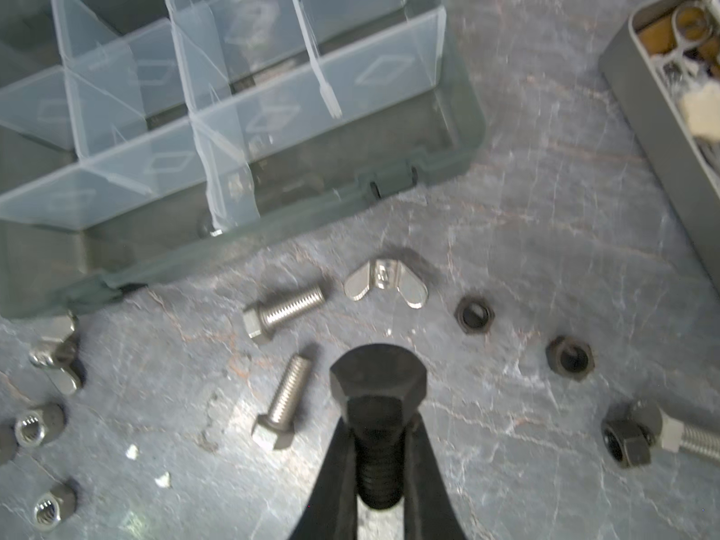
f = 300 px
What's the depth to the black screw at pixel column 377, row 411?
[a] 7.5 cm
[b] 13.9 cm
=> a
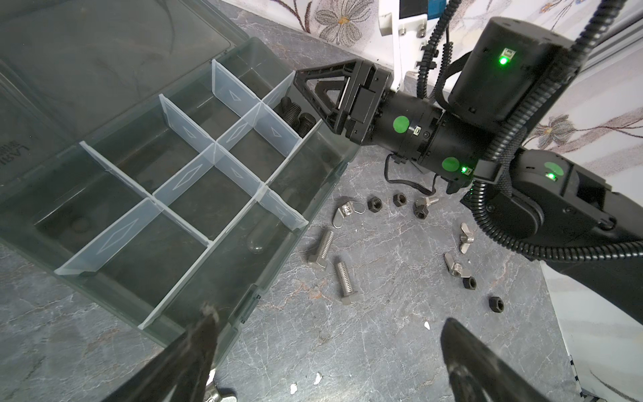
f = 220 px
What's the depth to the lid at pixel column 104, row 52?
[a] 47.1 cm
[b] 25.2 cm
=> b
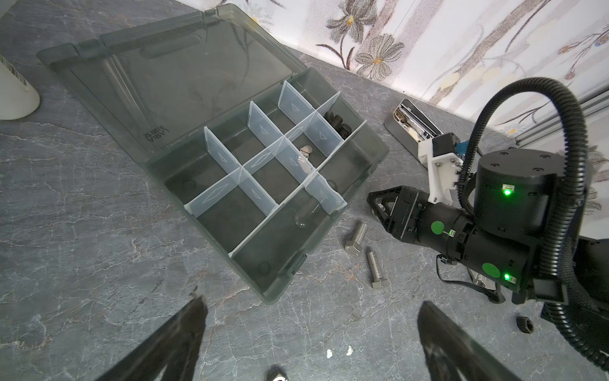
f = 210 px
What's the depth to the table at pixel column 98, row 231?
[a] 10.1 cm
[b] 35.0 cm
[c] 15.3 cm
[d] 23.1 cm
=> d
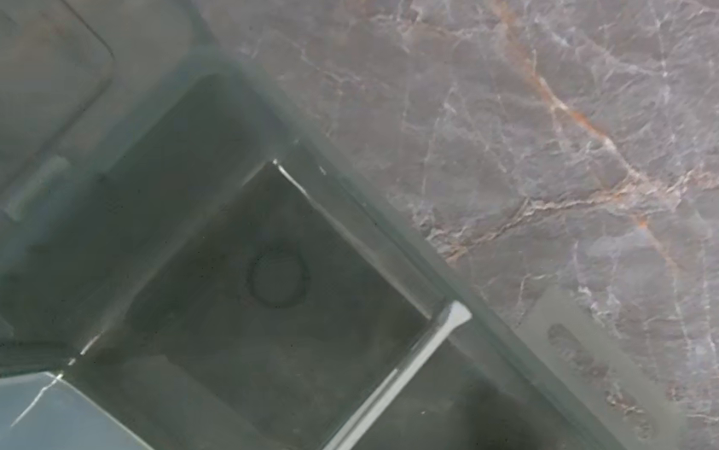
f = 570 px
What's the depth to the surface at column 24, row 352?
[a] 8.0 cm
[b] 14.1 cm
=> b
